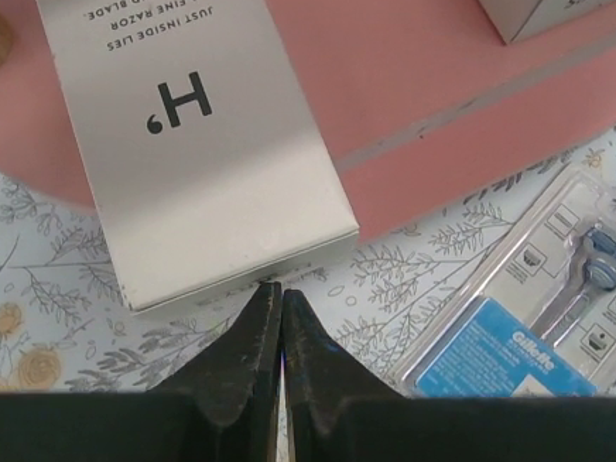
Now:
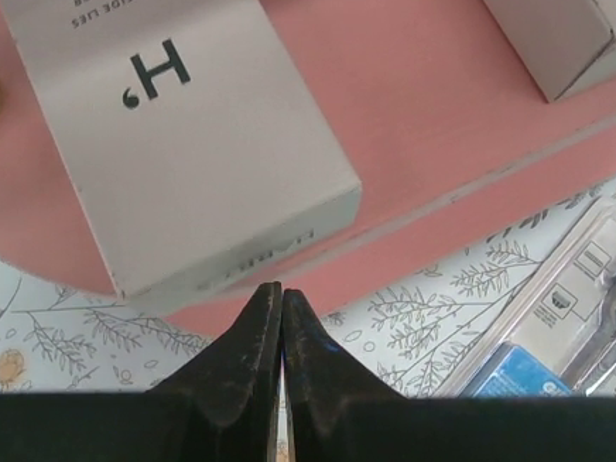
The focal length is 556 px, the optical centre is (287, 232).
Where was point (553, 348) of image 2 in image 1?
[523, 302]
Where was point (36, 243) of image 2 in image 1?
[43, 165]
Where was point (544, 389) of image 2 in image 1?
[514, 339]
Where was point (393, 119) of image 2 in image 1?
[367, 58]
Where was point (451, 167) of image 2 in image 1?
[417, 100]
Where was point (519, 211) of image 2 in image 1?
[493, 171]
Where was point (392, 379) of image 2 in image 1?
[372, 331]
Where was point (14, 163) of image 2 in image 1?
[24, 94]
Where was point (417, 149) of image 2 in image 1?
[388, 84]
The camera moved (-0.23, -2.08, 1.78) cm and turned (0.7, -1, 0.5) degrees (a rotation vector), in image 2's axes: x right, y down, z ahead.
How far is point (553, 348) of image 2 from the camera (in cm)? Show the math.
Match in image 1: (523, 302)
Lens distortion: small
With the camera's turn undone = (523, 302) rotated by (-0.7, 1, -0.5) degrees = (536, 307)
Shift in y = 307 - 348 = -41 px
Pixels from centre = 307 - 232 = 75 px
Depth = (focal length · move down - pixels from centre · move ahead) / shift = (556 · (-2.08) - 75 · 1.78) / (-41) = (-1156.48 - 133.5) / (-41) = -1289.98 / (-41) = 31.5 cm
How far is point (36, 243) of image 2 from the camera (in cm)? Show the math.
Match in image 1: (43, 165)
Lens distortion: small
With the camera's turn undone = (43, 165) rotated by (-0.7, 1, -0.5) degrees = (54, 174)
Shift in y = 174 - 243 = -69 px
Pixels from centre = 174 - 232 = -58 px
Depth = (focal length · move down - pixels from centre · move ahead) / shift = (556 · (-2.08) - (-58) · 1.78) / (-69) = (-1156.48 - (-103.24)) / (-69) = -1053.24 / (-69) = 15.3 cm
